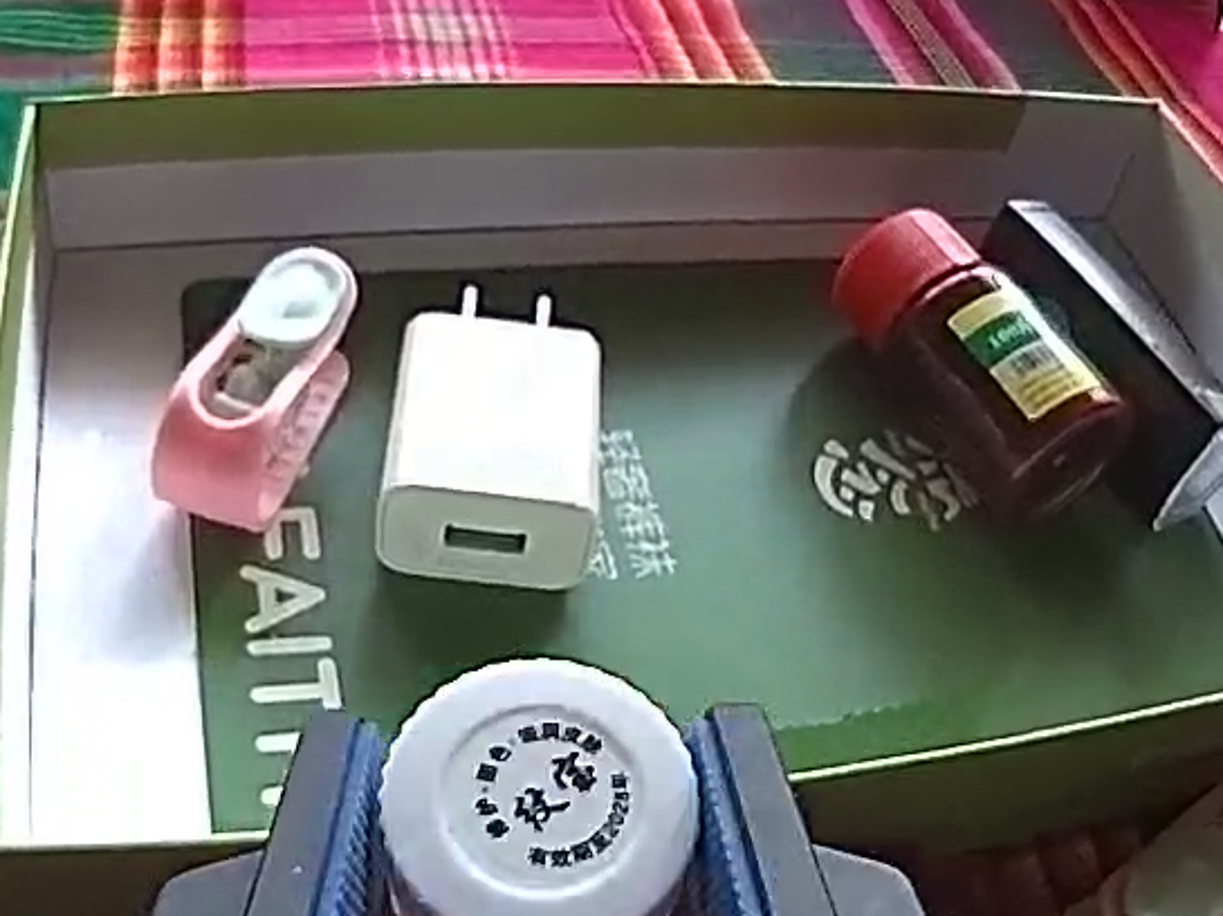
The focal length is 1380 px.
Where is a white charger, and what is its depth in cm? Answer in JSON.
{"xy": [494, 445], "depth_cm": 20.6}
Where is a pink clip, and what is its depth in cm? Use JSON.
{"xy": [259, 400], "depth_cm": 21.2}
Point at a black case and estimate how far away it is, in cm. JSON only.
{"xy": [1123, 362], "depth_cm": 23.7}
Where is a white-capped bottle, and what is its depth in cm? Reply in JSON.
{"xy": [539, 849], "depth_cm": 10.8}
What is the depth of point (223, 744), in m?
0.19
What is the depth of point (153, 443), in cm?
20.3
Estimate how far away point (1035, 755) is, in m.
0.17
